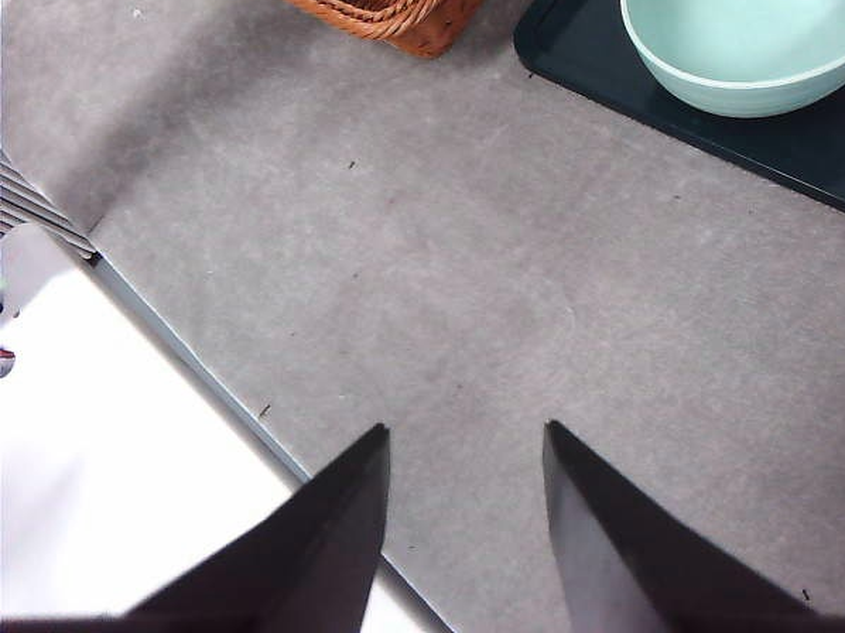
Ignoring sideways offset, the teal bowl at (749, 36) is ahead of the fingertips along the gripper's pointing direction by 25 cm.
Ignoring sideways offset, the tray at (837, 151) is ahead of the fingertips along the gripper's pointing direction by 19 cm.
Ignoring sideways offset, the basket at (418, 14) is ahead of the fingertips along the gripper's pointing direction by 26 cm.
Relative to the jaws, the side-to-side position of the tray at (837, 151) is 17 cm right.
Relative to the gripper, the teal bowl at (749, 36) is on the right.
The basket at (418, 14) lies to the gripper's left.
